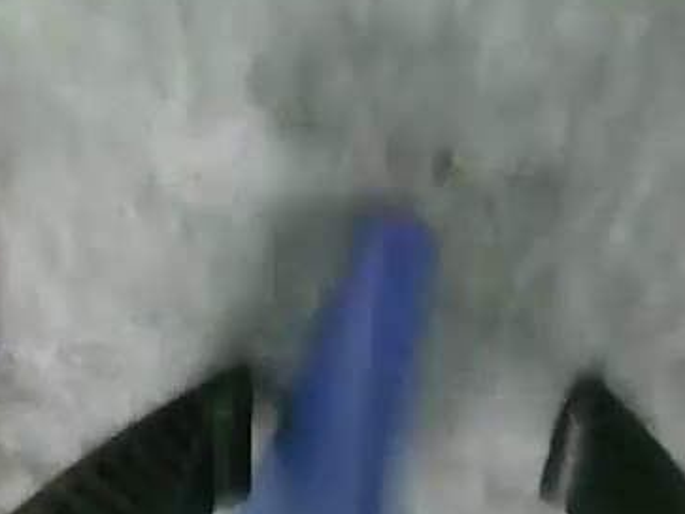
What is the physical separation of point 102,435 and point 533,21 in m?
0.082

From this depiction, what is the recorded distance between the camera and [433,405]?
118mm

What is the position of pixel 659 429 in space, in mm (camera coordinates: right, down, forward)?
(42, 23, 119)

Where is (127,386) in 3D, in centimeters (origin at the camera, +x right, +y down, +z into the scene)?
(-3.0, 1.8, 11.8)

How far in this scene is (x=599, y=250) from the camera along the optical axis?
0.338ft

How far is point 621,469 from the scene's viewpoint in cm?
10.2

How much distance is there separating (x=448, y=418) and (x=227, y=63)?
0.058 metres

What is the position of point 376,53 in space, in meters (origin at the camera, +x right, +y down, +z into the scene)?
(0.004, -0.021, 0.090)

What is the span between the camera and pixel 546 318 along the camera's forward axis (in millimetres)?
109

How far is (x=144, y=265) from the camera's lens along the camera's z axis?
10.6 centimetres

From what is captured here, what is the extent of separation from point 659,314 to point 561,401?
18mm

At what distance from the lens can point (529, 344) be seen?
112mm

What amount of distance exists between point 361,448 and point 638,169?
4.8cm

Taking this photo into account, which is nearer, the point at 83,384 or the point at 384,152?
the point at 384,152

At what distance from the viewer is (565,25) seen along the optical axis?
8.8 cm

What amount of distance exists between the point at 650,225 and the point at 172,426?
62mm

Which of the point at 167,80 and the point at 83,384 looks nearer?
the point at 167,80

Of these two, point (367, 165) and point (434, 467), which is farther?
point (434, 467)

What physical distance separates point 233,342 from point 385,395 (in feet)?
0.070

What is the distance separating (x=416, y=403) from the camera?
0.118 m

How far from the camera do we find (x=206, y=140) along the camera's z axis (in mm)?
96
